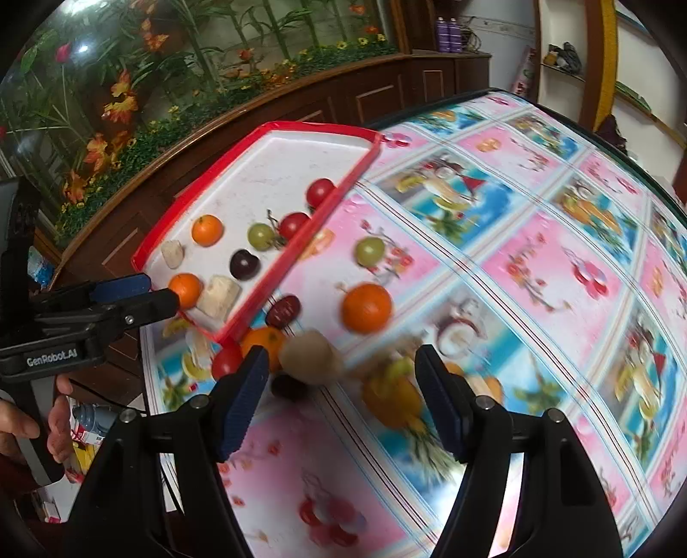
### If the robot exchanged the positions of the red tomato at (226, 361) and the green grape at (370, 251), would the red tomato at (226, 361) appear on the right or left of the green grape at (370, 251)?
right

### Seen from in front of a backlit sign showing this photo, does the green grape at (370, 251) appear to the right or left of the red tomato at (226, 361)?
right

